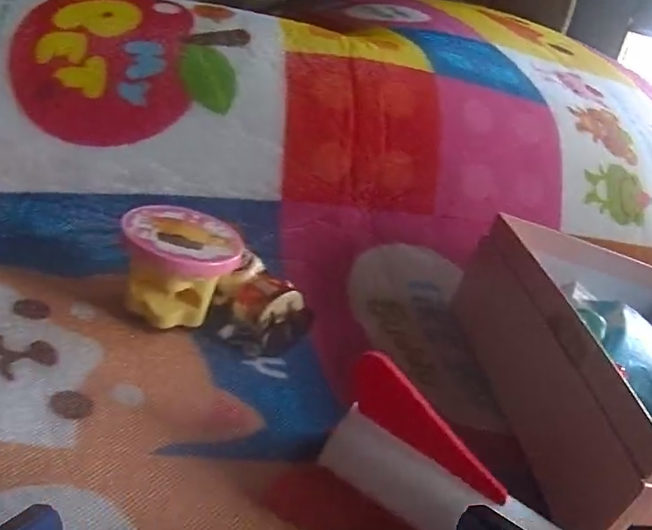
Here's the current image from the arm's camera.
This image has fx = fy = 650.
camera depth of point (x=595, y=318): 35.7 cm
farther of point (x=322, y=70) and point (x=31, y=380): point (x=322, y=70)
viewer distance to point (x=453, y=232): 42.0 cm
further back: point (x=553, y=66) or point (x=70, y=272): point (x=553, y=66)
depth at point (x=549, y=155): 44.4 cm
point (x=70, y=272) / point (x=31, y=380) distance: 8.9 cm
